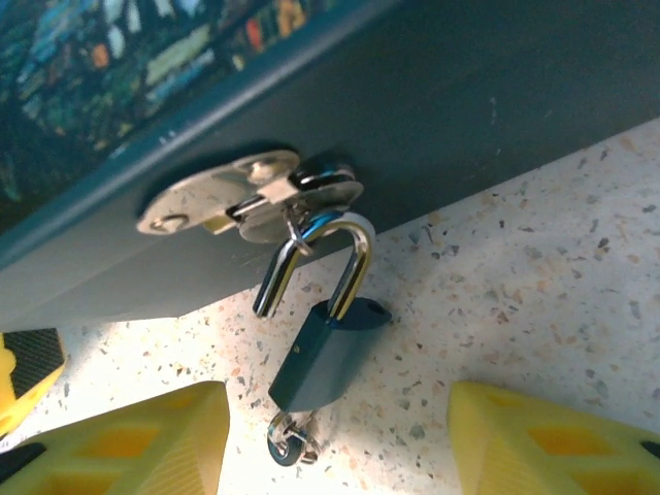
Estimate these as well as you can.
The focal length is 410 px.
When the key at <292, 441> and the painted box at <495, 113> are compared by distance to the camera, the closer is the painted box.
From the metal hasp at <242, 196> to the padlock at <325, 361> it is 46 millimeters.
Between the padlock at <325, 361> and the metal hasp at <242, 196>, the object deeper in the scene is the padlock.
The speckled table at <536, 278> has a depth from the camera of 90 millimeters.
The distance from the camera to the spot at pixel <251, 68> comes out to 35 millimeters.
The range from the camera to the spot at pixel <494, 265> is 94 millimeters.
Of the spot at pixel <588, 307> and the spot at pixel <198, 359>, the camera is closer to the spot at pixel <588, 307>.
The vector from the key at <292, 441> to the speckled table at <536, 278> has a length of 75 millimeters.
